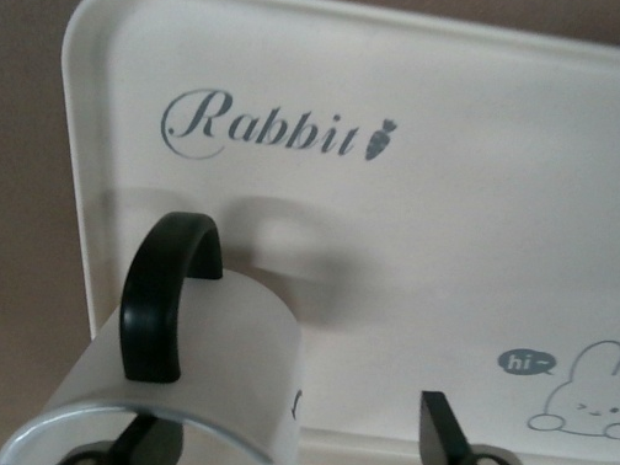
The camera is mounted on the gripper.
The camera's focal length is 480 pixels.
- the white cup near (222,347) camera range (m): 0.149
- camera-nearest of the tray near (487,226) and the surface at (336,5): surface at (336,5)
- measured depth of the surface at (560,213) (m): 0.187
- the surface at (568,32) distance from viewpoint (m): 0.159
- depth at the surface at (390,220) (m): 0.192
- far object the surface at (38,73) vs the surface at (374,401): surface at (374,401)
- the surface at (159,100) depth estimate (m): 0.177
